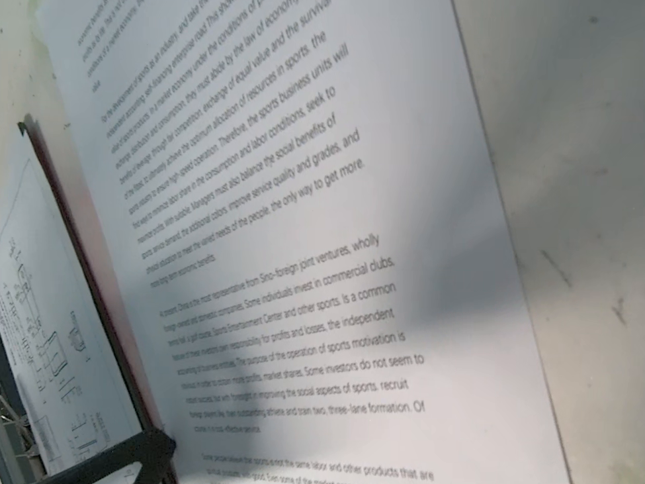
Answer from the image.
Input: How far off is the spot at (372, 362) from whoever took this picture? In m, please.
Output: 0.129 meters
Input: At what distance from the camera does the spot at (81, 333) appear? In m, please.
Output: 0.296 meters
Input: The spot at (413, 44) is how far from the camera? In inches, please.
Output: 4.1 inches
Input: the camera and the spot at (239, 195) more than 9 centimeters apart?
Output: yes
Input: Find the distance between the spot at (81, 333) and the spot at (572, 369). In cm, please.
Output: 28.2 centimeters
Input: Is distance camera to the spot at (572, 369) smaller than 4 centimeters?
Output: no
